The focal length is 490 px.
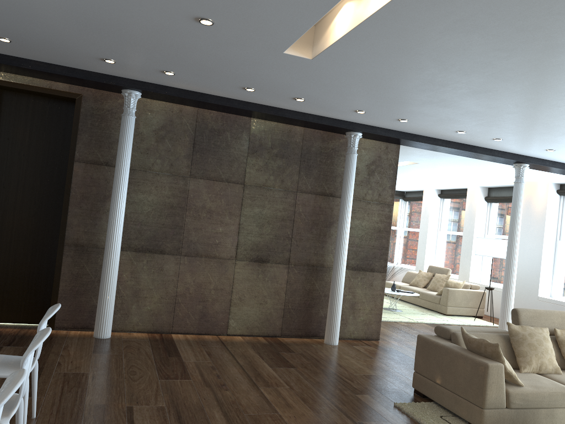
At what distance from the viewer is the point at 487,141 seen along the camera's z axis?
6753 mm

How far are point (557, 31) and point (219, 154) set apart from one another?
13.6ft

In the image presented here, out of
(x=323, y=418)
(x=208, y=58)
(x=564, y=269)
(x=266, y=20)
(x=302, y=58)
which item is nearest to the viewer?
(x=266, y=20)

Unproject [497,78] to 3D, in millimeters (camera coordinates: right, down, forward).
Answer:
(1860, -1153, 4234)

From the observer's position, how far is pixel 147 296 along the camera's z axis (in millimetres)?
6098

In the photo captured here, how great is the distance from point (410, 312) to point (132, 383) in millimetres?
7061

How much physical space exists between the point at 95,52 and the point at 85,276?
2.63 metres

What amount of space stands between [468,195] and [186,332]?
8.57m

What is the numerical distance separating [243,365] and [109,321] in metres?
1.70

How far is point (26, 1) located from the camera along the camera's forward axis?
12.2 ft

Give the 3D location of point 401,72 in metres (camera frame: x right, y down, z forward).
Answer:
(1.06, -1.24, 4.35)

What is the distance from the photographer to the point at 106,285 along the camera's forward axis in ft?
18.5

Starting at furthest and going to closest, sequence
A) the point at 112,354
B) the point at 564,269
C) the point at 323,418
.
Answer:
the point at 564,269 > the point at 112,354 > the point at 323,418

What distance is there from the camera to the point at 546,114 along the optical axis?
5.13m

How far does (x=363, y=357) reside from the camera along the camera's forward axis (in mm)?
6116

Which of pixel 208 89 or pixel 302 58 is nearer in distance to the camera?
pixel 302 58

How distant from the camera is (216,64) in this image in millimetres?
4710

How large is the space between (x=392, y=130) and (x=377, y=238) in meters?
1.56

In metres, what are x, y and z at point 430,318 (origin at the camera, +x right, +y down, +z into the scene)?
(2.91, 2.09, 9.60)

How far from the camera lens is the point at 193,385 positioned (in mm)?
4439

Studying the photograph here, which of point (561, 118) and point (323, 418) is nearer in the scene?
point (323, 418)

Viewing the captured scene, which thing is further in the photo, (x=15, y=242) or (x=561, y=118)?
(x=15, y=242)

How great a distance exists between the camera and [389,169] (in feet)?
23.6
